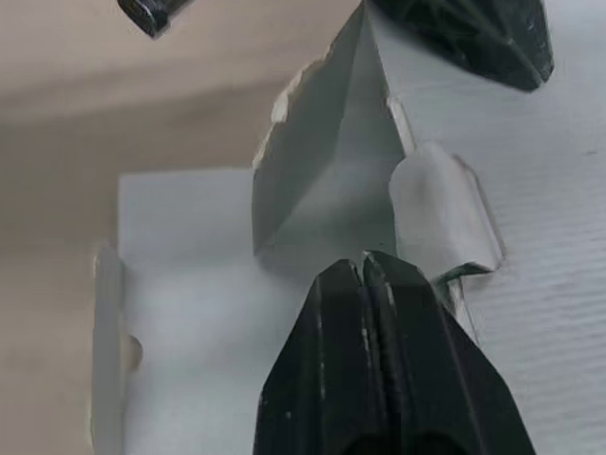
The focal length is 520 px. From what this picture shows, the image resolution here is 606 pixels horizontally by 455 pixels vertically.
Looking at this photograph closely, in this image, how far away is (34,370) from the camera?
6.82 inches

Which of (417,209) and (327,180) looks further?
(327,180)

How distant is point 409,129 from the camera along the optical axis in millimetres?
127

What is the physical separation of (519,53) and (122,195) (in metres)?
0.152

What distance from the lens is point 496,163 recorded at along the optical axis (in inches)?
4.84

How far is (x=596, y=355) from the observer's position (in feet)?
0.333

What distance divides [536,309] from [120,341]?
0.137 metres

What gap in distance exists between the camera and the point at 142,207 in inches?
8.03

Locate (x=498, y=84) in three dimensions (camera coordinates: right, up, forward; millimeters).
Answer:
(52, 38, 135)

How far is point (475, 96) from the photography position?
0.434ft

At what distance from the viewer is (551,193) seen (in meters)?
0.120

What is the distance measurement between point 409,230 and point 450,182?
14 mm

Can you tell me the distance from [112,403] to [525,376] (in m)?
0.132

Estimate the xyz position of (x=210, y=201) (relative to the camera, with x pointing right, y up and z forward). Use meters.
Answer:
(-0.037, 0.010, 0.207)

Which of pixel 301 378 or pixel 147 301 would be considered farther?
pixel 147 301

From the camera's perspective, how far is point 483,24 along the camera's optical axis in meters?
0.125

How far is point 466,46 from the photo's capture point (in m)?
0.133

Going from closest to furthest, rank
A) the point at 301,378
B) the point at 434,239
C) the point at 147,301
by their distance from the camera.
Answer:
1. the point at 301,378
2. the point at 434,239
3. the point at 147,301

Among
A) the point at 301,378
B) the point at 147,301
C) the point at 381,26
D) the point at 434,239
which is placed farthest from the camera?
the point at 147,301

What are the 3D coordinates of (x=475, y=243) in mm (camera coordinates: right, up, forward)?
(36, -3, 106)

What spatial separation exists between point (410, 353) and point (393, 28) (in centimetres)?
10.5

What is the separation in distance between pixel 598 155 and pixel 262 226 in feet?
0.382
